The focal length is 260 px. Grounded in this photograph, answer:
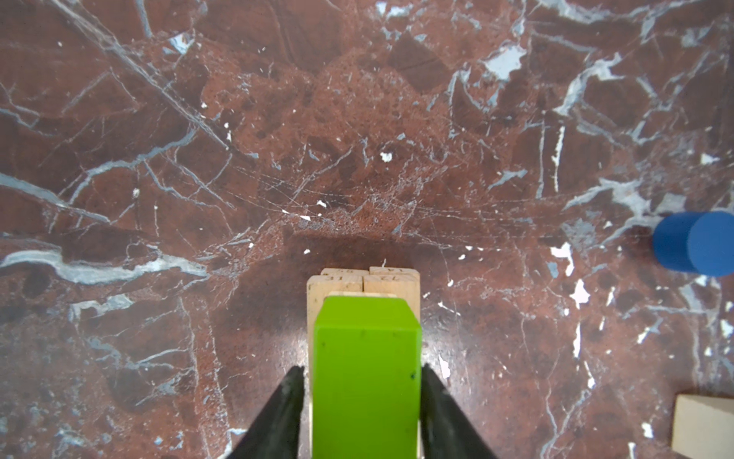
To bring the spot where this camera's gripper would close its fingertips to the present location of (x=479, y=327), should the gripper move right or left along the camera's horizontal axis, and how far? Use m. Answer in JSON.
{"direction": "right", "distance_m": 0.069}

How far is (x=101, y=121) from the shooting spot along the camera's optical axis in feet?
0.46

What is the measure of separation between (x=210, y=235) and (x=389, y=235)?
0.323 feet

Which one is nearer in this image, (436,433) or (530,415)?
(436,433)

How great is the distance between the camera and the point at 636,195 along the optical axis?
0.14m

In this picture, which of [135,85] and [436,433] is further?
[135,85]

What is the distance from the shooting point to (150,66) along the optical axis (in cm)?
14.0

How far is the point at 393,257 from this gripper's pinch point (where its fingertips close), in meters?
0.06

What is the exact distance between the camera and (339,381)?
7.1cm

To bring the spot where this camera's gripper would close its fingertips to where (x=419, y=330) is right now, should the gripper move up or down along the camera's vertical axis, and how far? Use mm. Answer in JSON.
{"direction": "up", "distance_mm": 24}

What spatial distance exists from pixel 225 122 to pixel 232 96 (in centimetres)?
1.4

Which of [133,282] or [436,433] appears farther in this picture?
[133,282]

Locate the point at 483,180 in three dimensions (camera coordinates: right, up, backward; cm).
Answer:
(6.8, 2.6, -14.0)

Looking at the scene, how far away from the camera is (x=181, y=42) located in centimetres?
13.9

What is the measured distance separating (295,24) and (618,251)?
210 millimetres

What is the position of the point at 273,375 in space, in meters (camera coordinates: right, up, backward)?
(-0.047, -0.076, -0.145)

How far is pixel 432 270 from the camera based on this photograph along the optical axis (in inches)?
5.60

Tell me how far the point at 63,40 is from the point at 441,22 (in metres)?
0.20

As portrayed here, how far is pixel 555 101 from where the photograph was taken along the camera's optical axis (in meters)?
0.14

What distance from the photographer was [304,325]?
0.14m

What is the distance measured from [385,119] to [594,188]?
11.9 cm

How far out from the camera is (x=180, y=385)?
0.15m

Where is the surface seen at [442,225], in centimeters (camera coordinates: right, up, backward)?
(4.6, 0.3, -14.1)

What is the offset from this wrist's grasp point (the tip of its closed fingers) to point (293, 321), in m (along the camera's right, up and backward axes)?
(-0.035, 0.004, -0.050)

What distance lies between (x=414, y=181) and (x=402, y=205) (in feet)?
0.04
